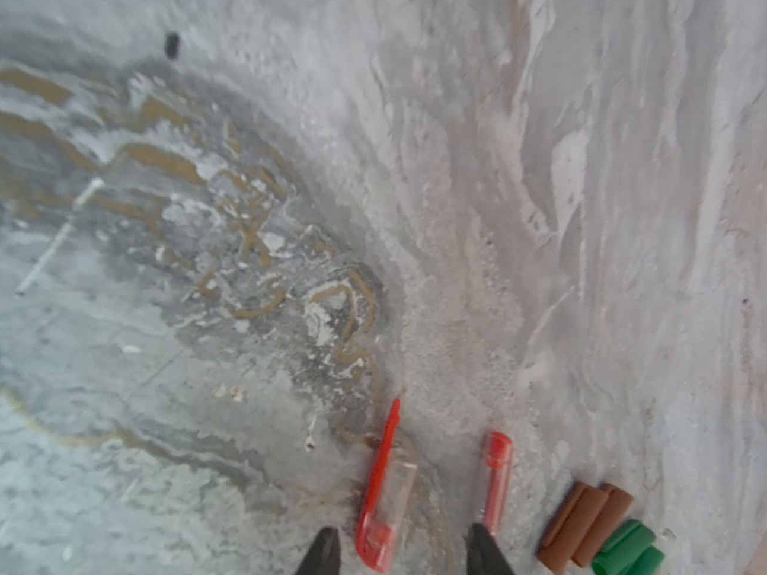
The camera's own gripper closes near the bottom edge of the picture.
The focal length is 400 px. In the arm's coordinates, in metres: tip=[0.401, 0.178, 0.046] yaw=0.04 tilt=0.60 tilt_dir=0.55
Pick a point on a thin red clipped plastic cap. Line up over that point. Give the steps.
Thin red clipped plastic cap: pixel (383, 496)
Where the gripper would land: (343, 482)
Offset right in the image ≈ 0.014 m
Offset up in the image ≈ -0.009 m
Image right, in the arm's axes = (cos(yaw), sin(yaw)) = (cos(0.04), sin(0.04)) = (0.999, 0.040)
Image up, in the arm's axes = (-sin(yaw), cos(yaw)) = (-0.040, 0.999)
Move = offset right · image right + offset up · image up = 0.014 · (0.999, 0.040) + (-0.009) · (-0.040, 0.999) = (0.014, -0.008) m
Goal = tip + move = (0.401, 0.178) + (0.014, -0.008) = (0.415, 0.170) m
Distance to move = √(0.014² + (-0.008)²) = 0.016 m
Lined up to begin with (within 0.02 m)? 0.016 < 0.02, so yes
